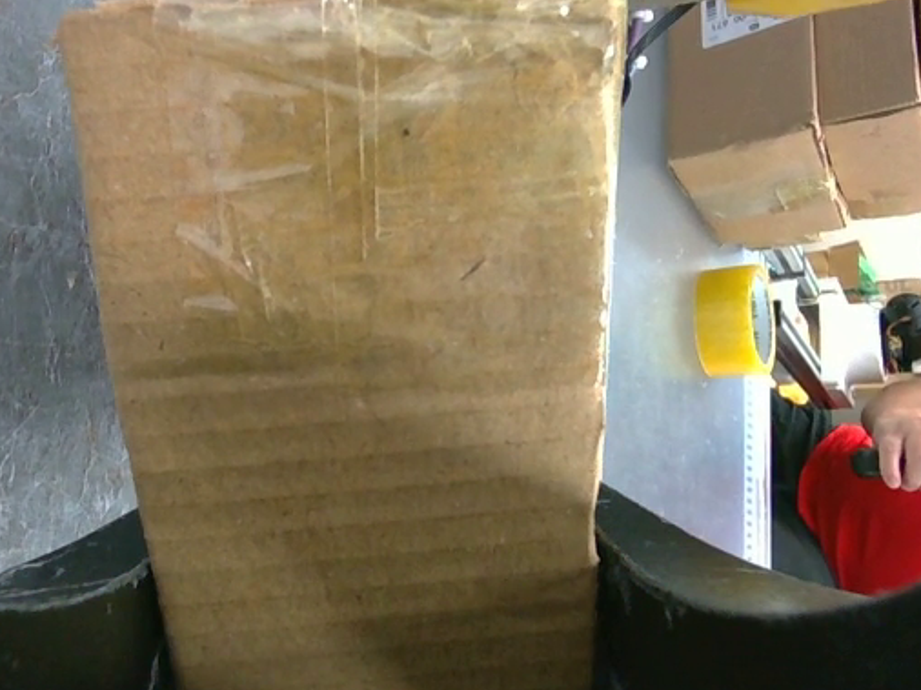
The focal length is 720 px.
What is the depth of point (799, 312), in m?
0.956
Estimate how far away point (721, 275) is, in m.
0.597
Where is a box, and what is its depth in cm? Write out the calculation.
Location: (348, 168)
Edge pixels: (117, 401), (604, 352)
Size in pixels = √((604 - 117)² + (401 - 352)²) = 489 px
True size ≈ 5.1 cm
Depth = focal length · true size / size in pixels = 720 · 5.1 / 489 = 7.5 cm
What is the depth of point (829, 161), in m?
0.538
